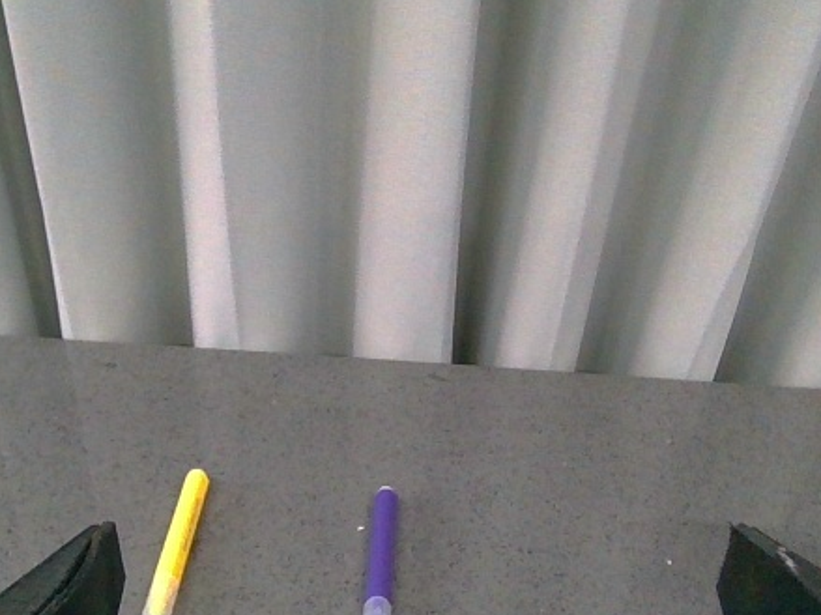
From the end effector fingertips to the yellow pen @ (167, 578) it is 35 cm.
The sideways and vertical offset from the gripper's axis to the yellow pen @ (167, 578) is 11 cm to the left and 23 cm down.
